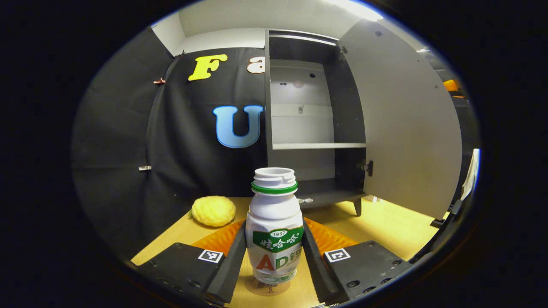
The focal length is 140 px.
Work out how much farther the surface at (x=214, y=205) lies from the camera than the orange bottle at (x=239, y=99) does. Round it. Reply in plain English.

I can't tell, because I don't see any orange bottle.

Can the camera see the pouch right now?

Nope.

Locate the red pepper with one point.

I can't find the red pepper in this picture.

